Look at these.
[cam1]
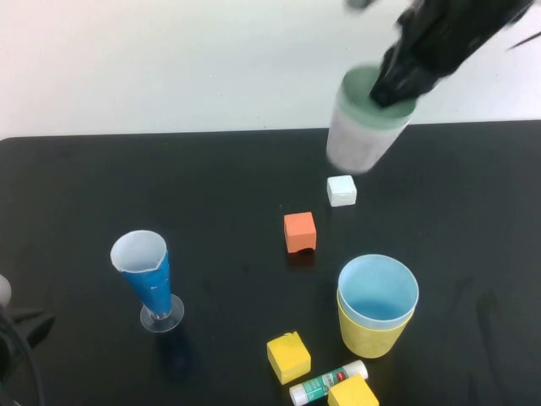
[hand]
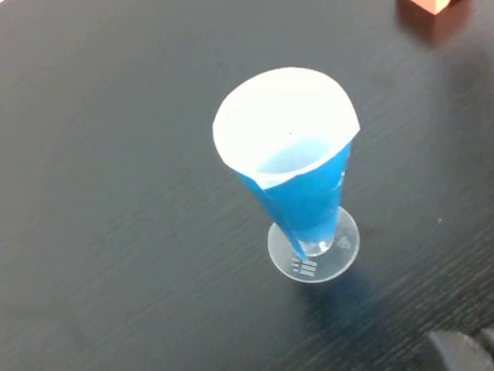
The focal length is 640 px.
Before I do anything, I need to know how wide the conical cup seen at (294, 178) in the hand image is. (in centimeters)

5.4 centimeters

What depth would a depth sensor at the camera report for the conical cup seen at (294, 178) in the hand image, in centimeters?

25.3 centimeters

